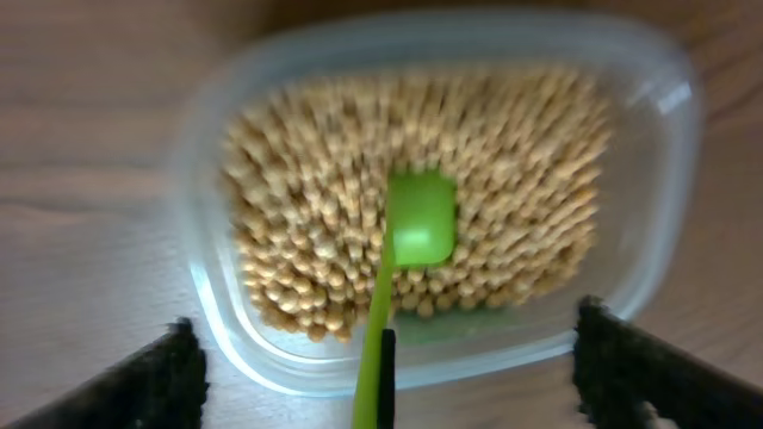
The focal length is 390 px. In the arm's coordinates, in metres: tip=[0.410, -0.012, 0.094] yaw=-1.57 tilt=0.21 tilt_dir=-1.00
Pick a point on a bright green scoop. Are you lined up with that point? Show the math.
Bright green scoop: pixel (420, 240)
Going straight down, the gripper lands at: (354, 267)
Error right in the picture ≈ 0.023 m
Error up in the picture ≈ 0.009 m
Picture right, in the arm's axes = (cos(yaw), sin(yaw)) = (cos(-1.57), sin(-1.57)) = (0.001, -1.000)
Picture up, in the arm's axes = (-sin(yaw), cos(yaw)) = (1.000, 0.001)
Move = error right · picture right + error up · picture up = 0.023 · (0.001, -1.000) + 0.009 · (1.000, 0.001) = (0.009, -0.023) m
New position = tip + move = (0.410, -0.012) + (0.009, -0.023) = (0.419, -0.035) m
Length of the move = √(0.009² + (-0.023)²) = 0.025 m
Lined up (within 0.02 m)? 0.025 ≥ 0.02, so no
